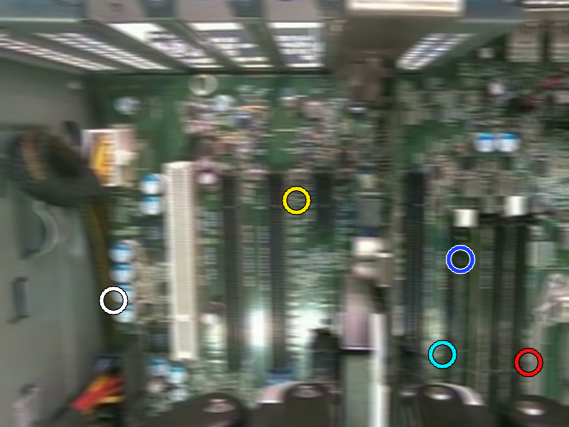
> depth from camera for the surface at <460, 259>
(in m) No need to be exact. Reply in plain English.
The camera is separated from the surface at <460, 259> by 0.22 m.
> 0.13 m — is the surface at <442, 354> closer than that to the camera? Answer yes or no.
No
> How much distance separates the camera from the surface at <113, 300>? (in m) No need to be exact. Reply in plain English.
The camera is separated from the surface at <113, 300> by 0.24 m.
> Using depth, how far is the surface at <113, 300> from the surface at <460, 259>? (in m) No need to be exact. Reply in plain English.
The surface at <113, 300> and the surface at <460, 259> are 0.15 m apart.
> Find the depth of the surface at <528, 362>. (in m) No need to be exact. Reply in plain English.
From the lens, the surface at <528, 362> is about 0.24 m away.
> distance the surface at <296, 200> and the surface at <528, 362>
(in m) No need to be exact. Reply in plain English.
A string stretched from the surface at <296, 200> to the surface at <528, 362> would measure 0.13 m.
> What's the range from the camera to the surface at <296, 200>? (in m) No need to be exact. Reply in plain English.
Measured from the camera, the surface at <296, 200> is 0.23 m away.
